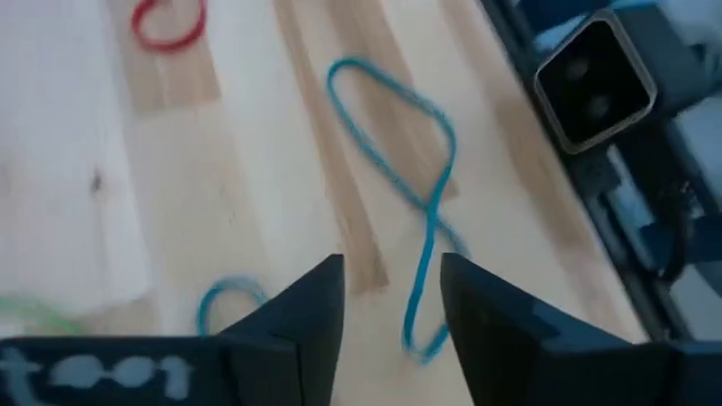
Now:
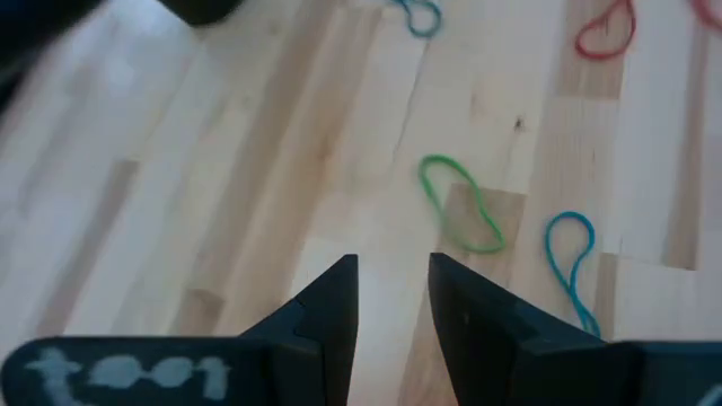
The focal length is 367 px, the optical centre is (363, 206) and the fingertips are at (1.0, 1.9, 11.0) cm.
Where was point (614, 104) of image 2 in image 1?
[217, 106]
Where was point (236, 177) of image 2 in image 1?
out of view
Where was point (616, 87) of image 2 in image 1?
[212, 82]
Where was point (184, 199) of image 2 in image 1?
out of view
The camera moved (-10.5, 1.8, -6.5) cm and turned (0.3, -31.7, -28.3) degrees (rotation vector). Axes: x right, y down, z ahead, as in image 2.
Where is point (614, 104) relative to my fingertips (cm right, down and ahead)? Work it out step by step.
In image 1: (217, 106)
Lens distortion: small
Corrected for the turn = (217, 106) rotated by (-0.3, 31.7, 28.3) degrees = (483, 104)
Shift in x = 483 - 614 = -131 px
Pixels from centre = 483 - 363 = 120 px
Depth = (focal length · move right - pixels from centre · move ahead) / shift = (367 · (-10.5) - 120 · (-6.5)) / (-131) = (-3853.5 - (-780)) / (-131) = -3073.5 / (-131) = 23.5 cm
Right of the camera ≈ 16.3 cm
Down from the camera ≈ -6.6 cm
From the fingertips = (right, down, depth) - fingertips = (16.3, -6.6, 23.5) - (1.0, 1.9, 11.0) = (15.3, -8.5, 12.5) cm
If I closed now, would that point be between the fingertips? no
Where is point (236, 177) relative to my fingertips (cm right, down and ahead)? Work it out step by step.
In image 1: out of view, so can't triangulate
Depth ≈ 28.9 cm
Right of the camera = (x - centre x) · depth / focal length = (236 - 363) · 28.9 / 367 = -10.0 cm
Down from the camera = (y - centre y) · depth / focal length = (177 - 206) · 28.9 / 367 = -2.3 cm
From the fingertips = (right, down, depth) - fingertips = (-10.0, -2.3, 28.9) - (1.0, 1.9, 11.0) = (-11.0, -4.2, 17.9) cm
If I closed now, would that point be between the fingertips? no
